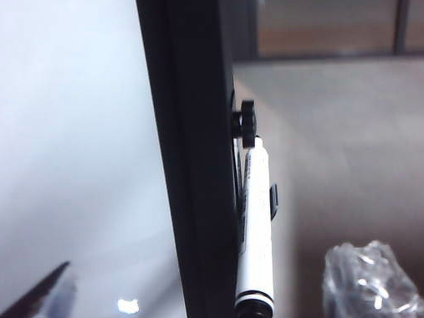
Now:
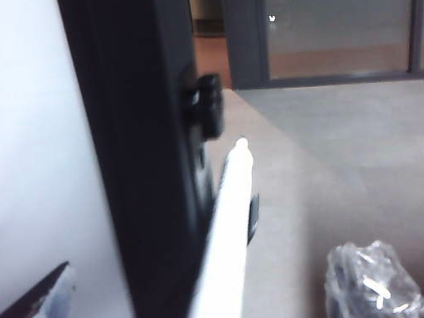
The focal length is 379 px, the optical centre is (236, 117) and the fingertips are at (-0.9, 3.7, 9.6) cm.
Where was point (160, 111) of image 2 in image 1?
[217, 130]
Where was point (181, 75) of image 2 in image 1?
[233, 104]
